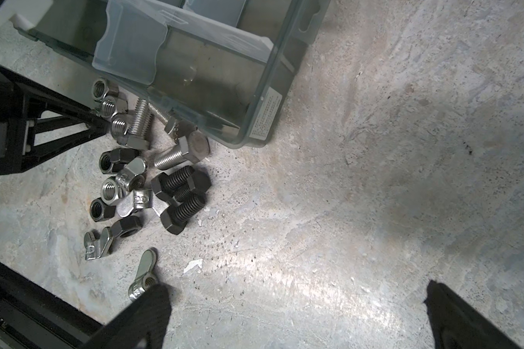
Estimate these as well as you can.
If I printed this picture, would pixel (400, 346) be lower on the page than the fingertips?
Yes.
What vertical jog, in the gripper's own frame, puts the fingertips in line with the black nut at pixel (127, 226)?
In the gripper's own frame, the vertical correction needed to align with the black nut at pixel (127, 226) is 7.6 centimetres down.
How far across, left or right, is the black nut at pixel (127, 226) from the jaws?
For the black nut at pixel (127, 226): 14.9 centimetres to the left.
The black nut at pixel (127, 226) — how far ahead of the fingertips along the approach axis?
Approx. 12.1 centimetres.
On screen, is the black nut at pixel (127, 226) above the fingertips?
Yes.
